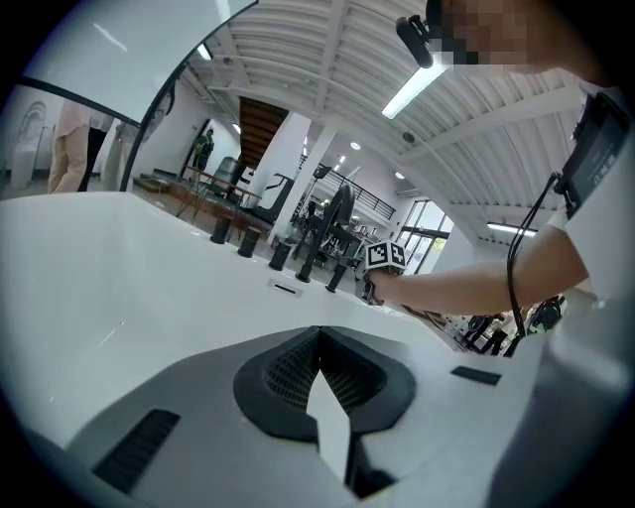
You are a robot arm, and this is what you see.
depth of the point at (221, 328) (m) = 0.41
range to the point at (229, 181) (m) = 3.36
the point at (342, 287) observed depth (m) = 2.58
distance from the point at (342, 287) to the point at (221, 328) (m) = 2.32
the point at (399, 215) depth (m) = 6.63
